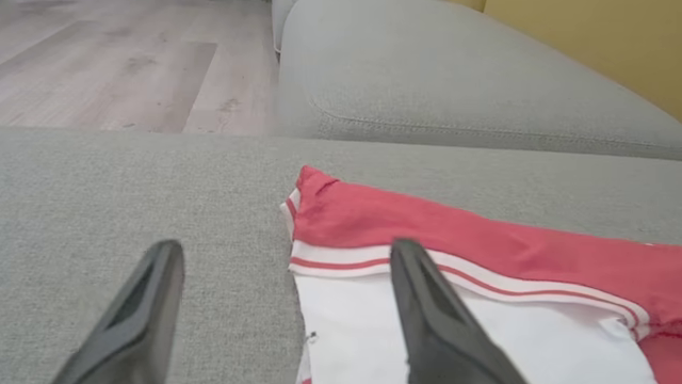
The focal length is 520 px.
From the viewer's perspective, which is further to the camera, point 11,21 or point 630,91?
point 11,21

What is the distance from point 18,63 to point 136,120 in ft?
2.300

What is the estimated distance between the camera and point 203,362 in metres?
0.206

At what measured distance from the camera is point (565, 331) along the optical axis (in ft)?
0.705

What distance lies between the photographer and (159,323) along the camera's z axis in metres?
0.081

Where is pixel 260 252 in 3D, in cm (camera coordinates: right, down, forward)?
(-4.3, 3.2, 27.6)

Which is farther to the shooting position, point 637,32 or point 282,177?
point 637,32

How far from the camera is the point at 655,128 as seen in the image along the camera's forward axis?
71.6 cm

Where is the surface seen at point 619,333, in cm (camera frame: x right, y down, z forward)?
(10.7, 5.5, 20.9)

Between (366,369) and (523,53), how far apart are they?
32.98 inches

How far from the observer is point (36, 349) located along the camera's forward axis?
0.200 meters

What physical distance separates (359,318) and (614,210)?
23.5 cm

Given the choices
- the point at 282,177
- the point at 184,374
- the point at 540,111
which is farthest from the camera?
the point at 540,111

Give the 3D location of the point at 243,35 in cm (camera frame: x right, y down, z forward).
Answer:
(-46.9, -74.9, 248.8)

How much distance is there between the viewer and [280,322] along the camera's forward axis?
232mm

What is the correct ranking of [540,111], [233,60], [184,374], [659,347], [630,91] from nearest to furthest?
[184,374] → [659,347] → [540,111] → [630,91] → [233,60]

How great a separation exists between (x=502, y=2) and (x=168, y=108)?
3.285ft

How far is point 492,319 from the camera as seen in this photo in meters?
0.227

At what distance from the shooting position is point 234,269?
26.1 centimetres

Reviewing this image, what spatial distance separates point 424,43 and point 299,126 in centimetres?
32.9

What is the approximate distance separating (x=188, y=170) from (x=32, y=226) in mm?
112

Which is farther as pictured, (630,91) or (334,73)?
(630,91)

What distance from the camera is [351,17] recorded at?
42.24 inches
